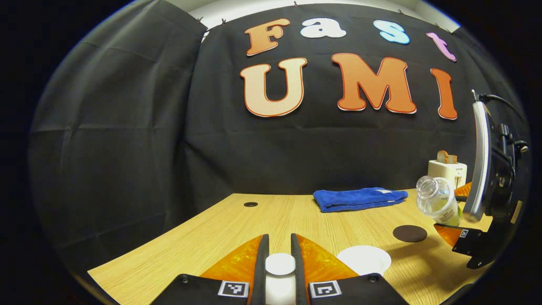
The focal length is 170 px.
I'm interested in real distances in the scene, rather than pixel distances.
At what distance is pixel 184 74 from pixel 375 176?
3.681ft

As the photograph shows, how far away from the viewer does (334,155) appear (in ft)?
2.201

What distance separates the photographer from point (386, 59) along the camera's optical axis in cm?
54.5

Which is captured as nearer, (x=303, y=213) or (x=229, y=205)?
(x=303, y=213)

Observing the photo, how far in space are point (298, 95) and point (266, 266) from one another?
731 mm

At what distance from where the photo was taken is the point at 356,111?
2.052 feet

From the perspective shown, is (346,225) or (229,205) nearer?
(346,225)

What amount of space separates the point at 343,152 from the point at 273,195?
1.269 ft

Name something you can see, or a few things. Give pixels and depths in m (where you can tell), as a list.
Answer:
- small white toaster [448, 172]
- open white teacup [364, 260]
- water bottle [436, 199]
- folded blue towel [358, 198]: 0.541 m
- dark round coaster [410, 233]: 0.268 m
- wooden table [214, 235]: 0.373 m

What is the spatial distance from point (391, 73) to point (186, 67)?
1.062 metres

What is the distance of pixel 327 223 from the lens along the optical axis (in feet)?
1.466

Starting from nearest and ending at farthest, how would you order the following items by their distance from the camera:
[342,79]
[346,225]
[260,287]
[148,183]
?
[260,287], [346,225], [148,183], [342,79]

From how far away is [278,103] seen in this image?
73.6 cm

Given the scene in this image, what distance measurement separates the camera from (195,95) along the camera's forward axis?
829 mm

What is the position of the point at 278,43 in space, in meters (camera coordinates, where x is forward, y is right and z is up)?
(0.726, 0.034, 0.669)

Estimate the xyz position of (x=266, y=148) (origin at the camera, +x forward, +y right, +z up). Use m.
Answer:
(0.756, -0.020, 0.020)

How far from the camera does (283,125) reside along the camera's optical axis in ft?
2.391

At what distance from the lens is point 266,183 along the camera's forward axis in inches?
30.26
